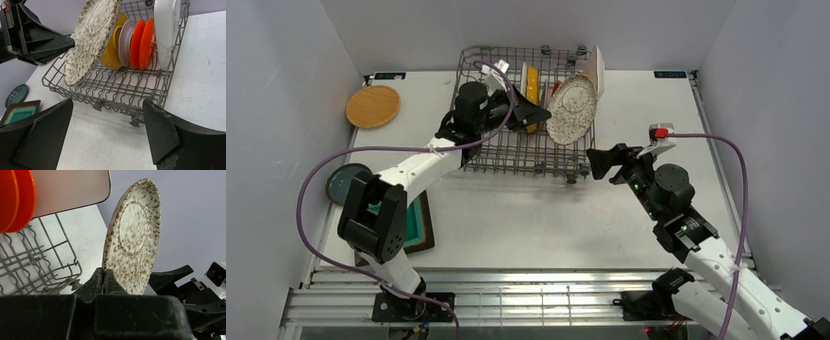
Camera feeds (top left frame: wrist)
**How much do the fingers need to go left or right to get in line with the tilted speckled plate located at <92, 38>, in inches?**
1 left

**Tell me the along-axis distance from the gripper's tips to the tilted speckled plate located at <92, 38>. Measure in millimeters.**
100

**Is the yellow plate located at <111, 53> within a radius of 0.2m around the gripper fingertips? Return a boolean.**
false

